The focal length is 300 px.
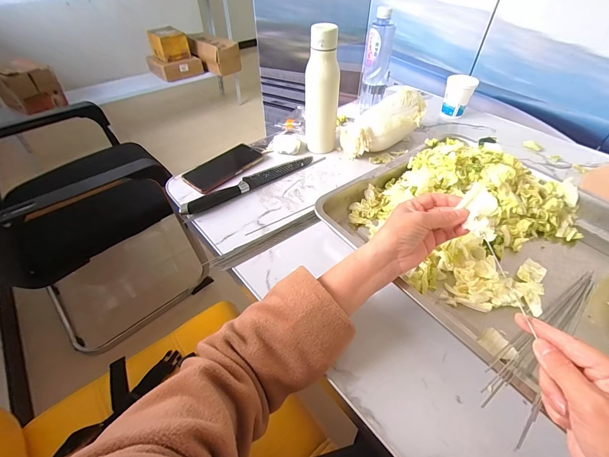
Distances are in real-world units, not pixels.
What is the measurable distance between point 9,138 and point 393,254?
1.558 m

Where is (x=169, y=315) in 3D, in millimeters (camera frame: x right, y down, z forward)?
(-560, 360, 1243)

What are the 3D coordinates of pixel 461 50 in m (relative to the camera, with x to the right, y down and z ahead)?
(0.495, -0.560, 0.940)

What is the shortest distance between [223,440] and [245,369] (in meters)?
0.073

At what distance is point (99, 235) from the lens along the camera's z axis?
3.038 ft

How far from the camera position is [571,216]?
0.507 m

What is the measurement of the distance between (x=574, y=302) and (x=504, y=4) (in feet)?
2.790

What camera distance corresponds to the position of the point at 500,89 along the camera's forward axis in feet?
3.074

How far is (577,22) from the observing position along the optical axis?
2.541ft

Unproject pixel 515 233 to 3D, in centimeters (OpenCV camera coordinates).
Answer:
(33.8, 0.8, 47.9)

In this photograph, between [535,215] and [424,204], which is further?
[535,215]

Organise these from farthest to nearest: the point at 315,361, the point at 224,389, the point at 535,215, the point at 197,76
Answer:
the point at 197,76, the point at 535,215, the point at 315,361, the point at 224,389

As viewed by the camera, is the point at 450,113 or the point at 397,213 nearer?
the point at 397,213

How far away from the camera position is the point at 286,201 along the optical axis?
566 millimetres

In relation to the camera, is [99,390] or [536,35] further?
[536,35]

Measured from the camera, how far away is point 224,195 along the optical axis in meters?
0.563

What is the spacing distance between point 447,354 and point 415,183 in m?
0.273

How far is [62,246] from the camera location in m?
0.881

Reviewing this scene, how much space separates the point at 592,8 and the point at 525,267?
30.90 inches

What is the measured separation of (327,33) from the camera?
519mm

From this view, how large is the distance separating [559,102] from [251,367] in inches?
43.96

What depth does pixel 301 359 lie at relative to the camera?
12.53 inches

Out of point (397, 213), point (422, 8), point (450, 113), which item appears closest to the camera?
point (397, 213)
